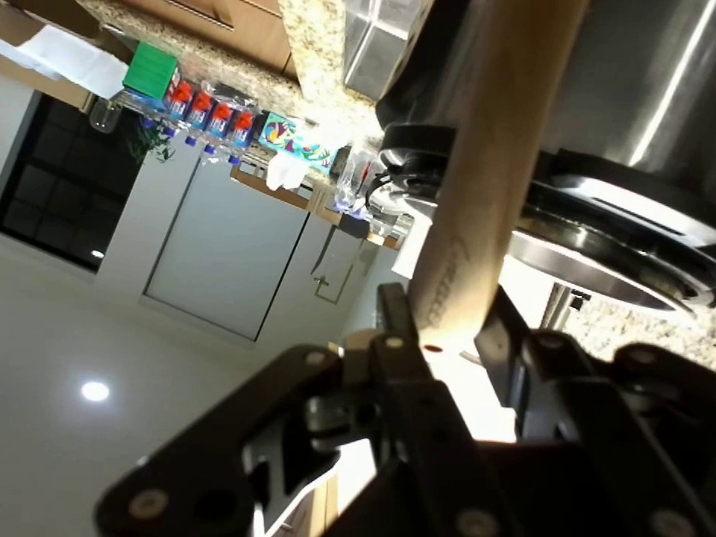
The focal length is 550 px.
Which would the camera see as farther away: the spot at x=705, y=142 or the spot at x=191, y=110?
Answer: I think the spot at x=191, y=110.
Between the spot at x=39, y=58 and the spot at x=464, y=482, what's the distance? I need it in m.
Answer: Approximately 4.41 meters.
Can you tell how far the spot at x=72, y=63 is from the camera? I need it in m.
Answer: Roughly 3.87 meters.
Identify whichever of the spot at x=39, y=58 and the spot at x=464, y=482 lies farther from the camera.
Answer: The spot at x=39, y=58 sits farther back.
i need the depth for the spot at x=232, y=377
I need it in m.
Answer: 5.27 meters.
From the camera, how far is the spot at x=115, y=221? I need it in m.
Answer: 5.16 meters.
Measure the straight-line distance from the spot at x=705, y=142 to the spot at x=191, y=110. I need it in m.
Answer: The distance is about 1.61 meters.
